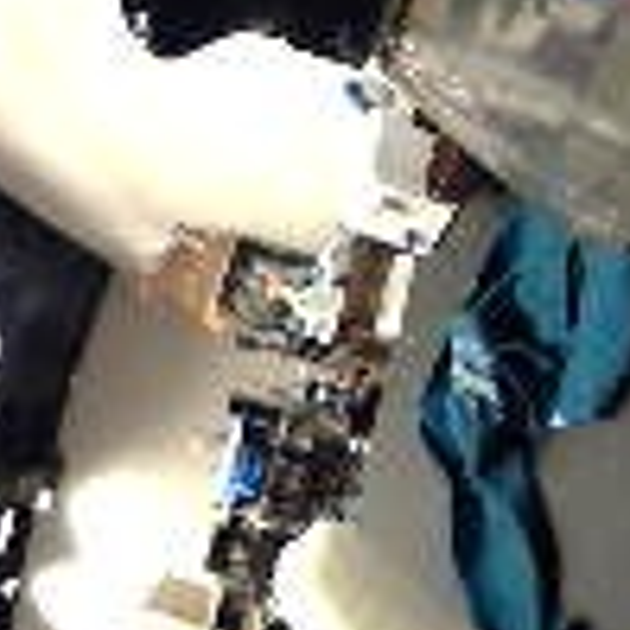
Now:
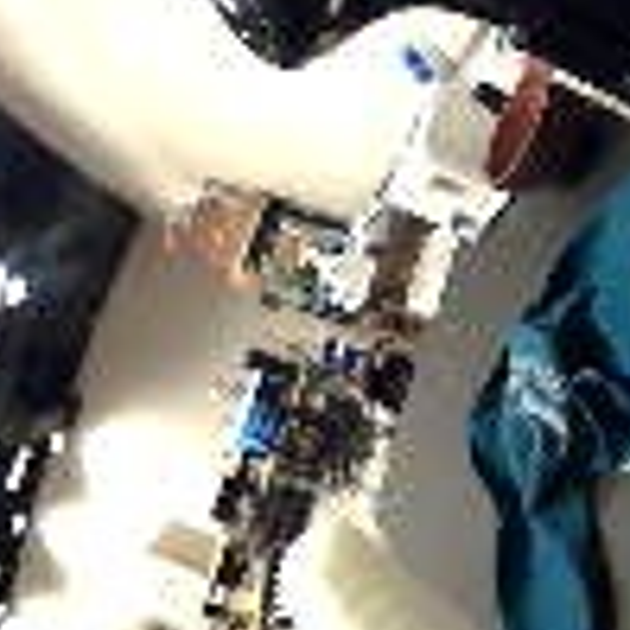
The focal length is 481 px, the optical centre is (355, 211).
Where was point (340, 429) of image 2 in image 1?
[327, 467]
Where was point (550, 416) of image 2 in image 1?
[483, 387]
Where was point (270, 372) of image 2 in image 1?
[253, 416]
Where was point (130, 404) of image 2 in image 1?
[114, 458]
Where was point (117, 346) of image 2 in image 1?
[97, 400]
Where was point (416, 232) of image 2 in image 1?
[379, 257]
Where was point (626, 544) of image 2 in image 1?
[561, 494]
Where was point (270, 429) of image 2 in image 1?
[258, 472]
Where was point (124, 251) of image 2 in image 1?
[97, 303]
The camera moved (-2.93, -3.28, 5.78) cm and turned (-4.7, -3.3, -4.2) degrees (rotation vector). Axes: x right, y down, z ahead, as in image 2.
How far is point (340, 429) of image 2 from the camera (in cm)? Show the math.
Same point in image 1: (327, 467)
Lens distortion: too large to triangulate
Estimated depth ≈ 458.6 cm
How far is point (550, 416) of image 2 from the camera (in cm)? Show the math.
Same point in image 1: (483, 387)
Lens distortion: too large to triangulate
Estimated depth ≈ 34.2 cm
